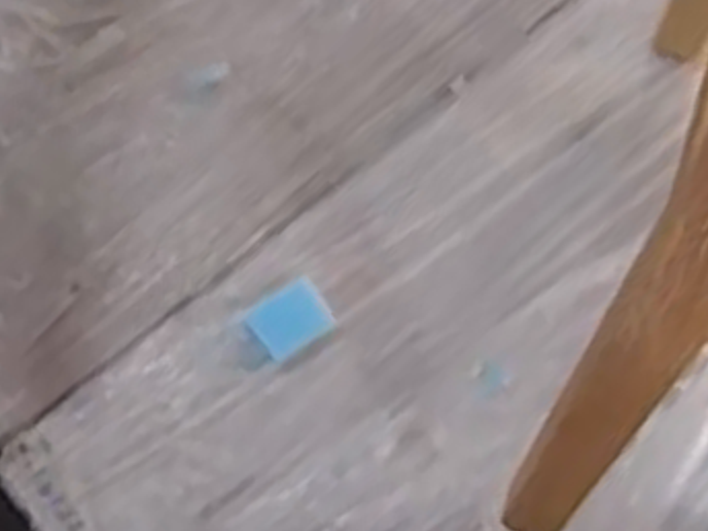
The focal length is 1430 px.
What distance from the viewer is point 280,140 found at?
918 millimetres

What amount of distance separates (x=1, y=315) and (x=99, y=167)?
0.111 metres

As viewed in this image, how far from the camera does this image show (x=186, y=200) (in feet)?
2.970

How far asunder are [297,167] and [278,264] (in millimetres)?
65

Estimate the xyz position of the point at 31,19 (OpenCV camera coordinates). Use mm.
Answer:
(-213, -163, 937)

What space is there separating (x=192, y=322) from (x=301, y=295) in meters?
0.070

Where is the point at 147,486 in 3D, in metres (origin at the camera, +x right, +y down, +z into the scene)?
(-0.124, 0.132, 0.869)

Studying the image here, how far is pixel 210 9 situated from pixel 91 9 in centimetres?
7.9

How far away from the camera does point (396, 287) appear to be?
0.902 m

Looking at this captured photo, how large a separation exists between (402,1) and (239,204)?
17.5 cm

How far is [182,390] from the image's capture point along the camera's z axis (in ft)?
2.893

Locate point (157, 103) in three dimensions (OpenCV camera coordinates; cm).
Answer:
(-12.7, -10.4, 91.9)

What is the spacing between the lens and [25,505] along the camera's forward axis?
86.9 centimetres

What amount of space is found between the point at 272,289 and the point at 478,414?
0.489 ft

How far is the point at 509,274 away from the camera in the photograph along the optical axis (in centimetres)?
90.4

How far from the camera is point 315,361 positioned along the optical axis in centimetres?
88.1

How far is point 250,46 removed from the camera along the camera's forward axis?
93.1 cm

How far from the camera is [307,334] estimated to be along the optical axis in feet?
2.886
